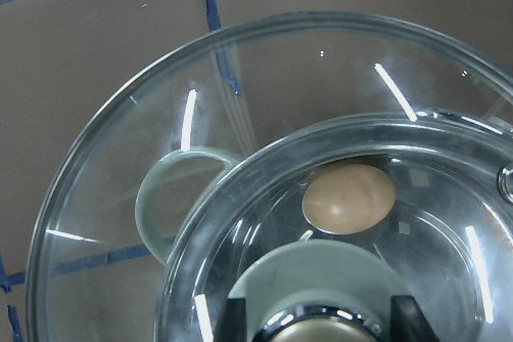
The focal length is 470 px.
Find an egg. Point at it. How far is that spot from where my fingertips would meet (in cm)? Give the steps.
Where the fingertips would meet: pixel (318, 326), depth ~ 16.0 cm
Egg: pixel (352, 197), depth ~ 26.6 cm
Ahead = object depth - fingertip depth = 26.6 - 16.0 = 10.6 cm
Right of the fingertips ~ 2.6 cm
Down from the fingertips ~ -3.3 cm
Straight-line distance = sqrt(ahead**2 + right**2 + down**2) = sqrt(10.6**2 + 2.6**2 + (-3.3)**2) = 11.4 cm
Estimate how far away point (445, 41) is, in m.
0.205
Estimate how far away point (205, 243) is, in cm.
24.8
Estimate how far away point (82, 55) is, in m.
0.393
